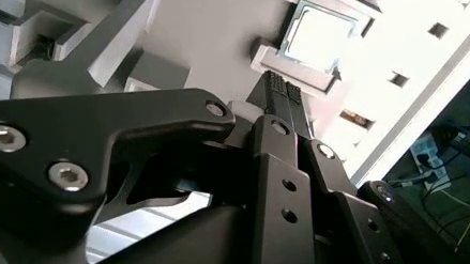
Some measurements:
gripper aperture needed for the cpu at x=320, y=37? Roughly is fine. 4 centimeters
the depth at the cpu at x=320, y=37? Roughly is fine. 26 centimeters
